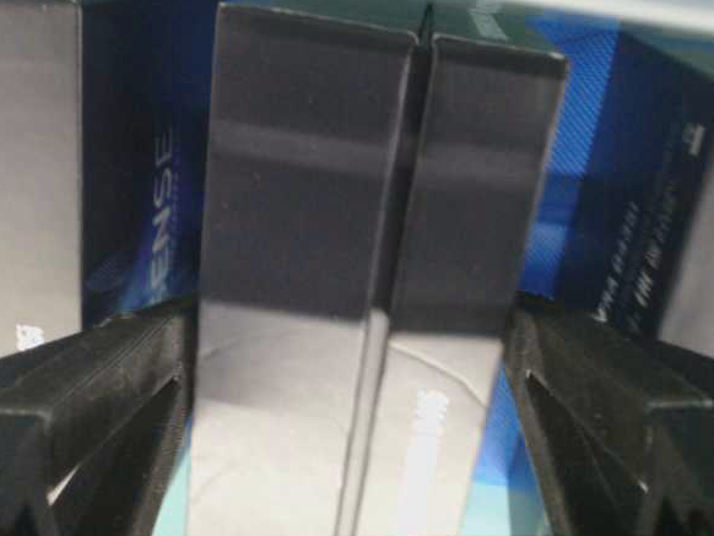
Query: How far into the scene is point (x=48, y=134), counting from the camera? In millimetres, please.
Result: 133 millimeters
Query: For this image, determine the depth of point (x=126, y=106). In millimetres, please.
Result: 153 millimeters
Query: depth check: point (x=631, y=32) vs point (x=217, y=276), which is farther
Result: point (x=631, y=32)
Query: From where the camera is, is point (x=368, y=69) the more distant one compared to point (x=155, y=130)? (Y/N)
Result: N
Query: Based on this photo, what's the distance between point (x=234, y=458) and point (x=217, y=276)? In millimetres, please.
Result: 39 millimeters
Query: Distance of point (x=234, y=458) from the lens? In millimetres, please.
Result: 153 millimeters
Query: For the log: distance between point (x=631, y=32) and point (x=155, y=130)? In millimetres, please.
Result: 111 millimeters
